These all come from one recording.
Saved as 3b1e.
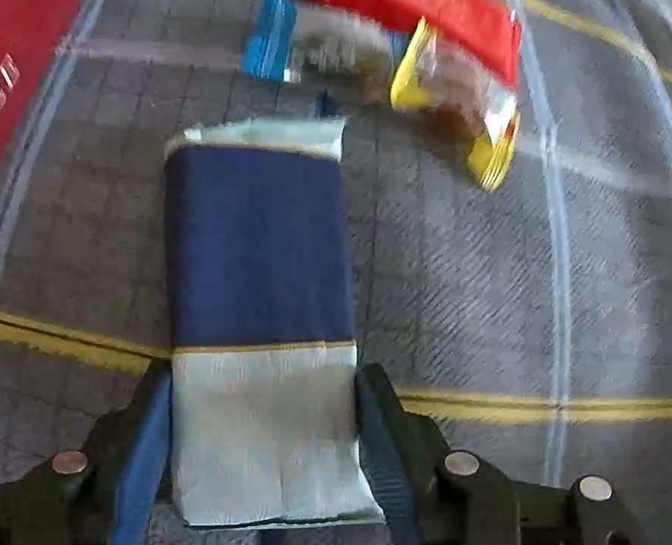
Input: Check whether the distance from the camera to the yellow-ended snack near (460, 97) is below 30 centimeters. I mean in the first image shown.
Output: yes
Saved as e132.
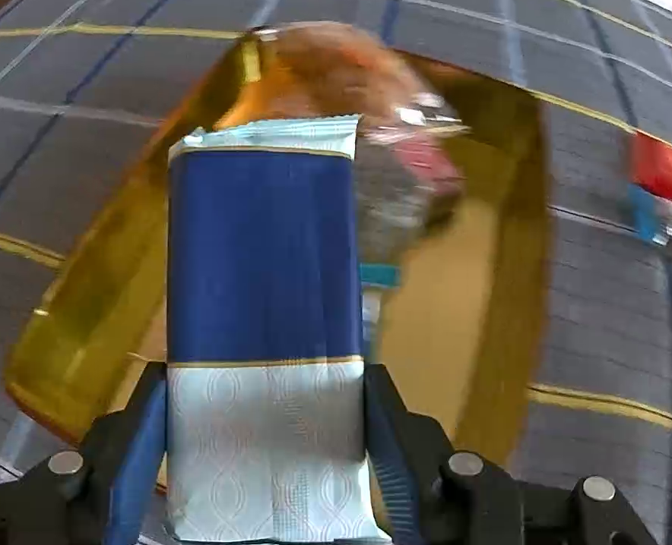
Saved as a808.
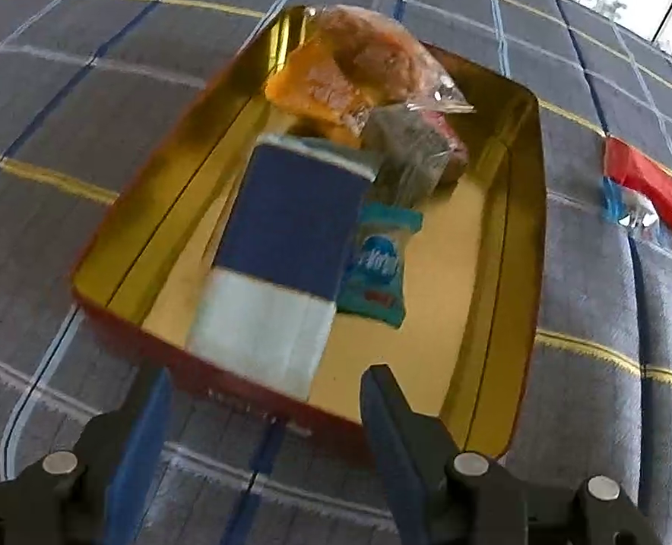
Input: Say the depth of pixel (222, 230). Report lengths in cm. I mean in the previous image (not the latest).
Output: 11.9 centimeters
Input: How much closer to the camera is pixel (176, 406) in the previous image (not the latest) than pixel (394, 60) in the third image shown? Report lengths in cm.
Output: 12.6 centimeters
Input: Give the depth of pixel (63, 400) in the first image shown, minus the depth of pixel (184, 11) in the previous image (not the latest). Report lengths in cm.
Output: -22.6 centimeters
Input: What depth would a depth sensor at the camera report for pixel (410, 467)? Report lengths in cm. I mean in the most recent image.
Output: 8.3 centimeters
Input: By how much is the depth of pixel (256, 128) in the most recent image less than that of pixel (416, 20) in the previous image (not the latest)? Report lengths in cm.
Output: 7.7 centimeters
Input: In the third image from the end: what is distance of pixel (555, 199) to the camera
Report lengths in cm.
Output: 18.2 centimeters
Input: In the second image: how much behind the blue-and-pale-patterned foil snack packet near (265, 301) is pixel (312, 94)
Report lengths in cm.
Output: 10.9 centimeters
